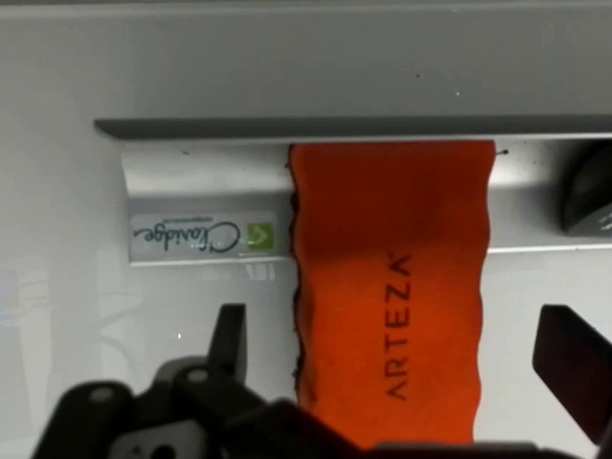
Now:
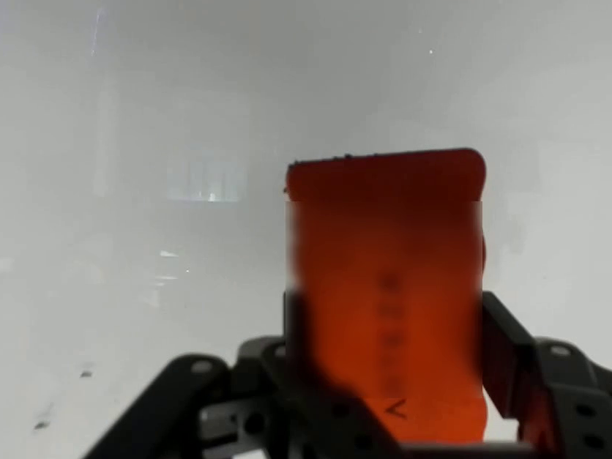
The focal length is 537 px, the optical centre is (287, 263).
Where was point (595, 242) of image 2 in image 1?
out of view
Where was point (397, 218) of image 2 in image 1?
moved
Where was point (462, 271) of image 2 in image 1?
moved
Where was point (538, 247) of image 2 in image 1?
out of view
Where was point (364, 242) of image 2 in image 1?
moved
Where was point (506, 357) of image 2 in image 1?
on the gripper
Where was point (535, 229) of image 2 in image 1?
out of view
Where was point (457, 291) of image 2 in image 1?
moved
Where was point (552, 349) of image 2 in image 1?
on the gripper
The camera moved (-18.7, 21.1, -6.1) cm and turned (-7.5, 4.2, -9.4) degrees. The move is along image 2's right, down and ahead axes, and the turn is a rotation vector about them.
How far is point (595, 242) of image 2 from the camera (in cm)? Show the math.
In image 1: out of view, so can't triangulate
Depth ≈ 33.5 cm
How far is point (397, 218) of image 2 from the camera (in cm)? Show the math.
In image 1: it moved, so can't triangulate
Depth ≈ 15.2 cm
